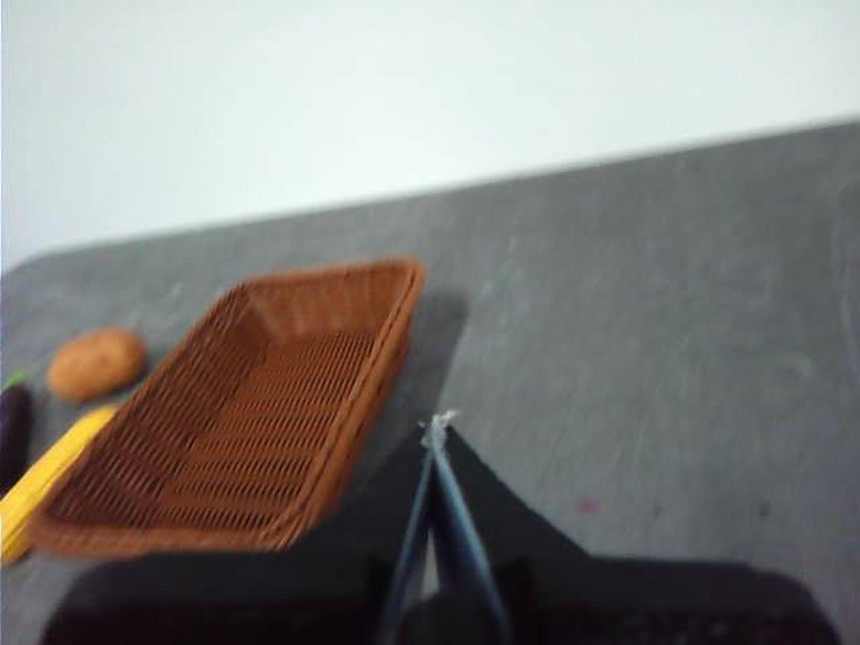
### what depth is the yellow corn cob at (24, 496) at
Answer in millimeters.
Approximately 421 millimeters

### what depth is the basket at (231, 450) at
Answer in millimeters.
Approximately 443 millimeters

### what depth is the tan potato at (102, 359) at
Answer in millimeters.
Approximately 537 millimeters

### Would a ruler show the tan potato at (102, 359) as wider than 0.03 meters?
Yes

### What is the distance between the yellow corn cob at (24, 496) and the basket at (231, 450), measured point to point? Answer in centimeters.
Approximately 14.0 centimeters

